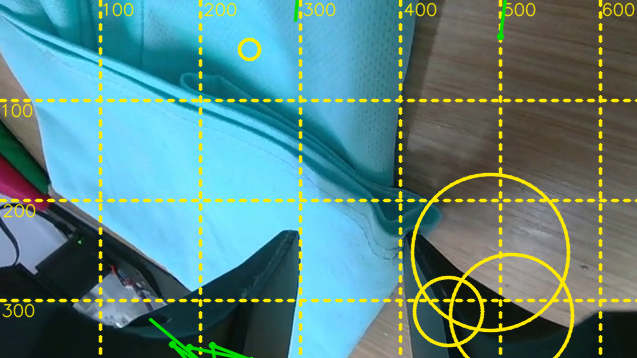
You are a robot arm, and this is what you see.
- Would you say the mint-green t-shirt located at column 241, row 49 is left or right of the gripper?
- left
